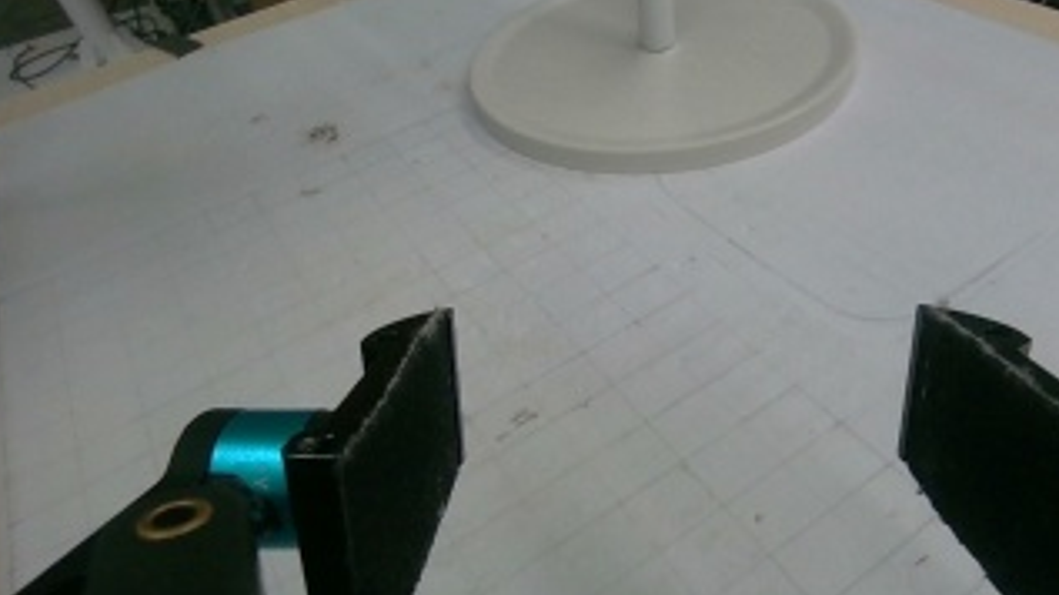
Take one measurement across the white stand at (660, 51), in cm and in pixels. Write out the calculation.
Real span ≈ 20.2 cm
Endpoints: (482, 51), (853, 51)
Apparent span = 853 - 482 = 371 px
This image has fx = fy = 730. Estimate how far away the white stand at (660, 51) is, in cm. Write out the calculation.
Depth = focal length · real span / apparent span = 730 · 20.2 / 371 = 39.7 cm
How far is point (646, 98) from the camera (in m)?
0.357
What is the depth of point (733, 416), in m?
0.235
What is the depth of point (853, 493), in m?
0.211
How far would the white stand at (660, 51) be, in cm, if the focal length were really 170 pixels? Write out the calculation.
Depth = focal length · real span / apparent span = 170 · 20.2 / 371 = 9.3 cm
